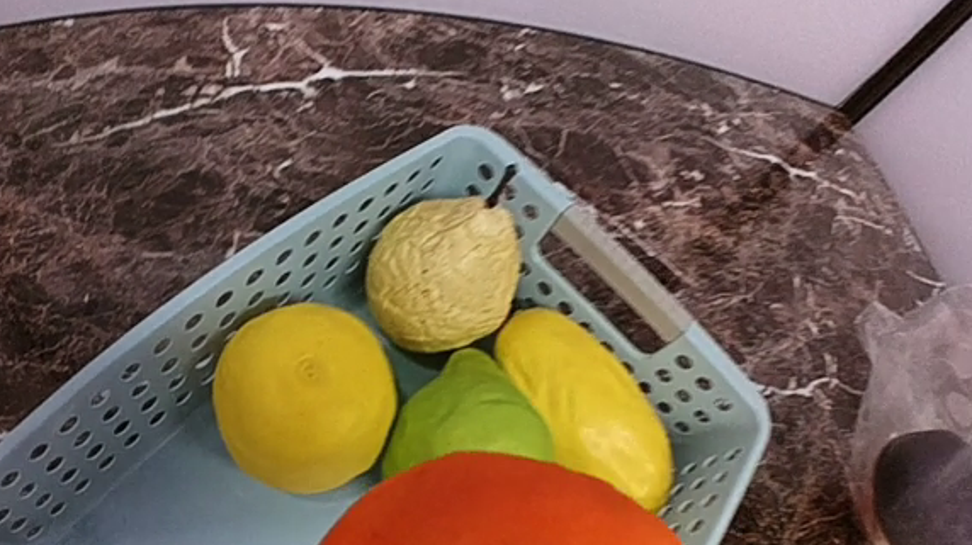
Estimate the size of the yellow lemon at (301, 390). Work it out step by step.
Actual size ≈ 7.1 cm
Opposite edges: (275, 310), (334, 487)
Size in the image = sqrt((334 - 275)^2 + (487 - 310)^2) = 187 px
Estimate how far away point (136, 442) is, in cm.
21.3
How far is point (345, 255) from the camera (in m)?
0.268
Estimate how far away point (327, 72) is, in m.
0.362
